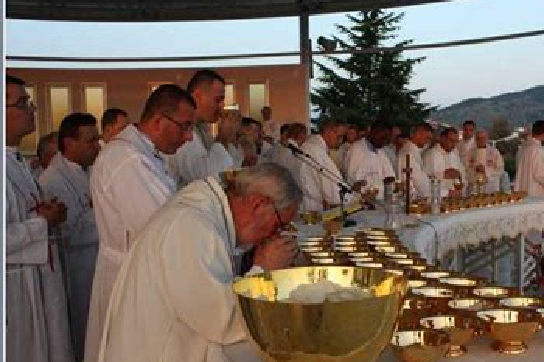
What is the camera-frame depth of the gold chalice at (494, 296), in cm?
236.8
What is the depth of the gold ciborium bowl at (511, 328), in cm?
197.8
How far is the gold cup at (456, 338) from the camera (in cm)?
197.8
